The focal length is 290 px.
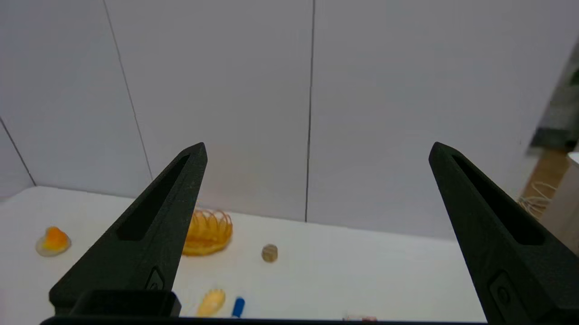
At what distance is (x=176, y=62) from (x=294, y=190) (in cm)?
36.5

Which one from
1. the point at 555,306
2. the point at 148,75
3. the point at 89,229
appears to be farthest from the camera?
the point at 89,229

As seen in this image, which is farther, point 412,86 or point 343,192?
point 343,192

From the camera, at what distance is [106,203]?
2.552ft

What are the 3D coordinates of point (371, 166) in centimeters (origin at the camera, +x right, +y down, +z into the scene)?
(16.3, 0.4, 60.3)

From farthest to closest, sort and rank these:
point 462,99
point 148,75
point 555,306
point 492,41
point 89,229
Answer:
point 89,229, point 148,75, point 462,99, point 492,41, point 555,306

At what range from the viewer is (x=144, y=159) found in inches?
28.49

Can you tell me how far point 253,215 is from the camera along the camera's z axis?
738 millimetres

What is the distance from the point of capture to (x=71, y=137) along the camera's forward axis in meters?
0.74

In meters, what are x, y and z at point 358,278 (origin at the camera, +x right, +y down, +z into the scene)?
(0.130, 0.225, 0.575)

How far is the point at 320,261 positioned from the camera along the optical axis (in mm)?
614

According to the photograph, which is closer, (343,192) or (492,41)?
(492,41)

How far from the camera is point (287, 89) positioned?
55.4 cm

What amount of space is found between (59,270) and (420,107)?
774mm

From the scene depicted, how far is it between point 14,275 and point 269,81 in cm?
63.5

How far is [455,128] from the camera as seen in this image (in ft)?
1.74

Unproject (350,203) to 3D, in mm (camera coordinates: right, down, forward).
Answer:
(133, 89, 664)

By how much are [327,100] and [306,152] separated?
12.2 centimetres

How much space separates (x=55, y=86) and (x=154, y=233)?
0.80m

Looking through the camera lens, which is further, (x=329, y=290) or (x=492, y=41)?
(x=329, y=290)

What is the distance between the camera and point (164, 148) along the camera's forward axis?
27.31 inches

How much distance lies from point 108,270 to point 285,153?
0.57 meters

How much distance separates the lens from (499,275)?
0.07 metres
